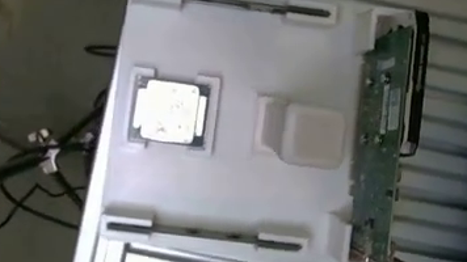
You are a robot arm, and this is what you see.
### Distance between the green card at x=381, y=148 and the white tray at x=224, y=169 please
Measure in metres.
0.112 metres

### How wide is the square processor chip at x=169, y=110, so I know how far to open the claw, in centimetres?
Best guess: 5.2 centimetres.

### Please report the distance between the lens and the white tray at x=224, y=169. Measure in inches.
Somewhere near 14.9 inches.

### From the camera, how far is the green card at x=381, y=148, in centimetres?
Maybe 32.9 centimetres.

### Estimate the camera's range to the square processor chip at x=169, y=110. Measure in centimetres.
36.6 centimetres from the camera.

